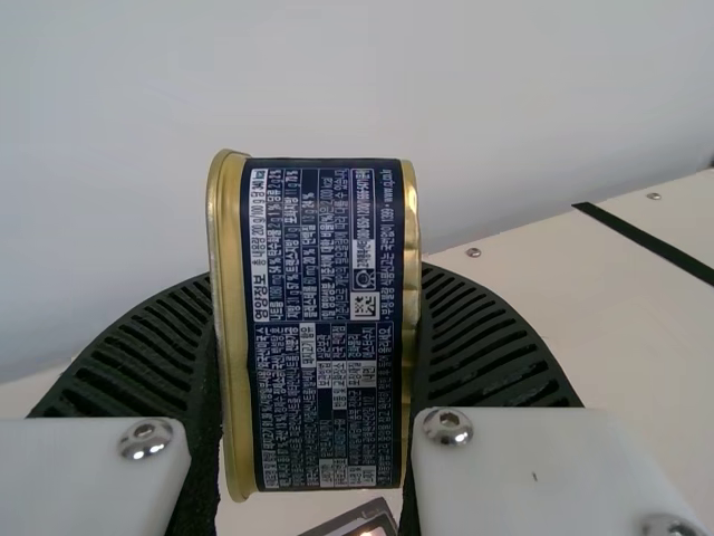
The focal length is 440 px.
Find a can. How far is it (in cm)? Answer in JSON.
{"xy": [316, 259], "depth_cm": 9.6}
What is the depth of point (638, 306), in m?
0.366
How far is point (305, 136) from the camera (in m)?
0.397
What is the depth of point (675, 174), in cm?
62.5
